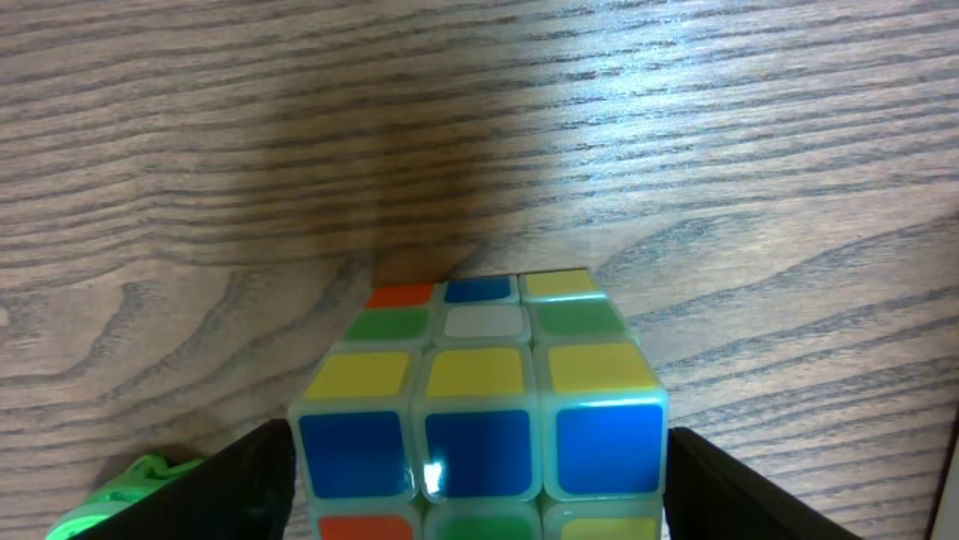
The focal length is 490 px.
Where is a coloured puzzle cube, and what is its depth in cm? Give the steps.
Pixel: (480, 398)
Edge pixels: (294, 404), (667, 404)
Apparent size = 667 - 294 = 373 px
True size ~ 5.3 cm
Distance from the camera = focal length * true size / apparent size = 490 * 5.3 / 373 = 7.0 cm
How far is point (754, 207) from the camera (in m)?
0.12
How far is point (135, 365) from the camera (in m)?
0.14
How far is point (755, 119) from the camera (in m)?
0.11
